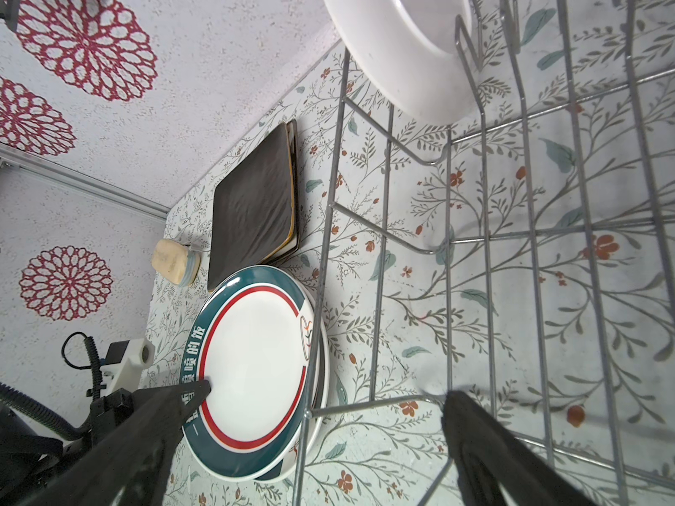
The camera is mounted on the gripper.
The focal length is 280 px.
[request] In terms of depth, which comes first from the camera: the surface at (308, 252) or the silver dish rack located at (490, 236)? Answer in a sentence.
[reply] Comparing the surface at (308, 252) with the silver dish rack located at (490, 236), the nearer to the camera is the silver dish rack located at (490, 236).
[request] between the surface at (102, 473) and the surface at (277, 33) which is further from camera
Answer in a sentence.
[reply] Between the surface at (102, 473) and the surface at (277, 33), the greater distance from the camera belongs to the surface at (277, 33).
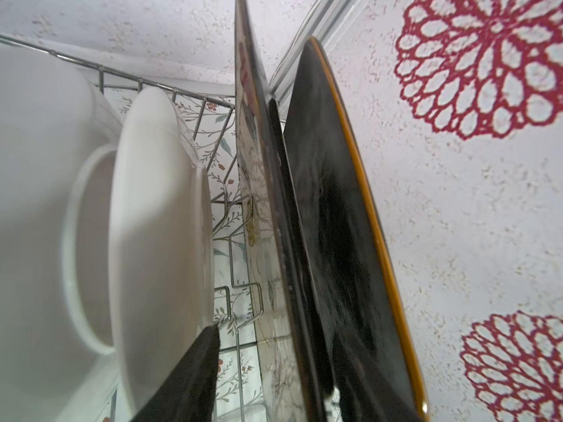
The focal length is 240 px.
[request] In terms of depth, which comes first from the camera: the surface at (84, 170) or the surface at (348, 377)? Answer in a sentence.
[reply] Comparing the surface at (84, 170) with the surface at (348, 377), the nearer to the camera is the surface at (348, 377).
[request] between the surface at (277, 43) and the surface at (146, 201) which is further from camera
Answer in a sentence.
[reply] Between the surface at (277, 43) and the surface at (146, 201), the greater distance from the camera belongs to the surface at (277, 43).
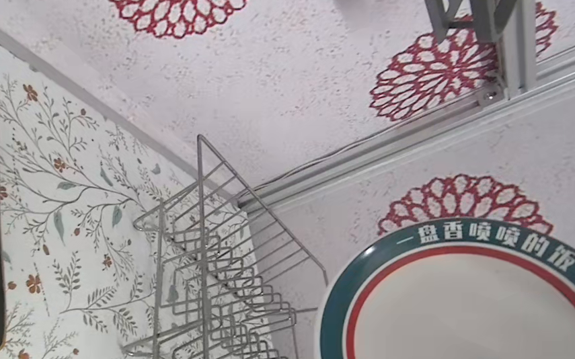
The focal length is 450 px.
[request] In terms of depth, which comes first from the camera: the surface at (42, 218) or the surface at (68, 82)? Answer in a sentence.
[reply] Comparing the surface at (42, 218) with the surface at (68, 82), the nearer to the camera is the surface at (42, 218).
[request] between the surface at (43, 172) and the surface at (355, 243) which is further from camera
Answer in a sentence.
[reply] Between the surface at (43, 172) and the surface at (355, 243), the greater distance from the camera belongs to the surface at (355, 243).
